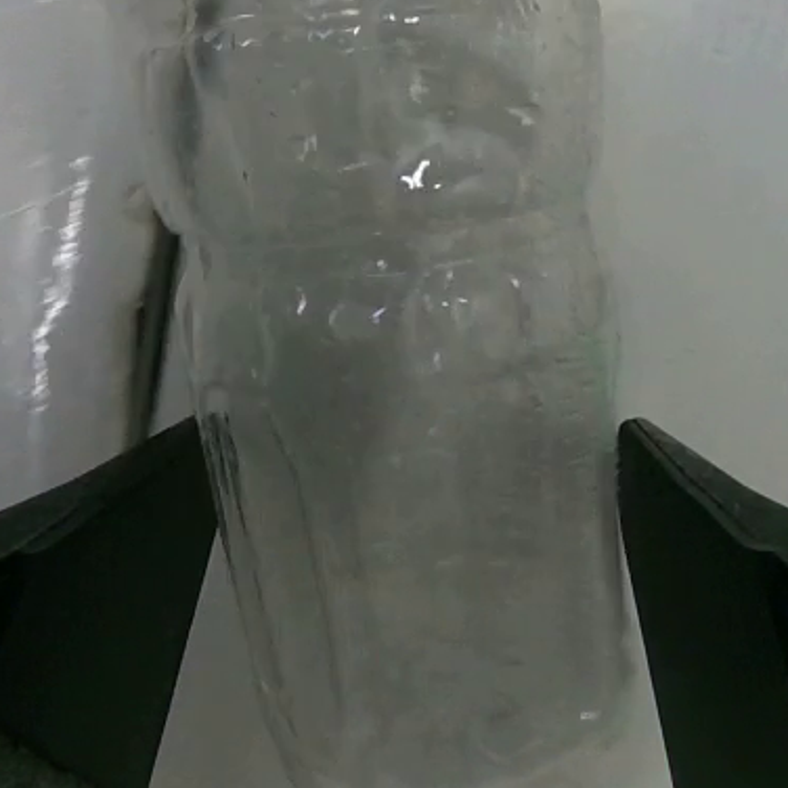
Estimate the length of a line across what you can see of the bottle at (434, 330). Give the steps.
True span ≈ 7.8 cm
Endpoints: (187, 340), (610, 323)
Span in pixels = sqrt((610 - 187)^2 + (340 - 323)^2) = 423 px
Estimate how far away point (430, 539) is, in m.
0.16
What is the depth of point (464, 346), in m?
0.14
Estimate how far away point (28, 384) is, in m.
0.16
